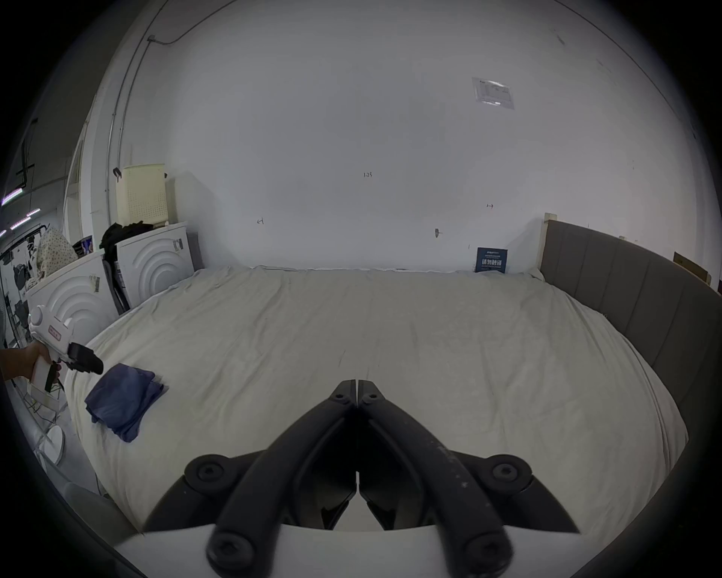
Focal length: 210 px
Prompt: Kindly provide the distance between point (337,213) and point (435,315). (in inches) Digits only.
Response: 28.5

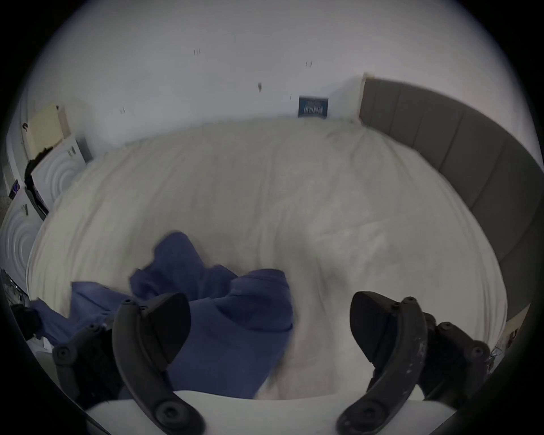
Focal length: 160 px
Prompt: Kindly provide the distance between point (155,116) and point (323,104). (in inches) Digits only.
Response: 41.9

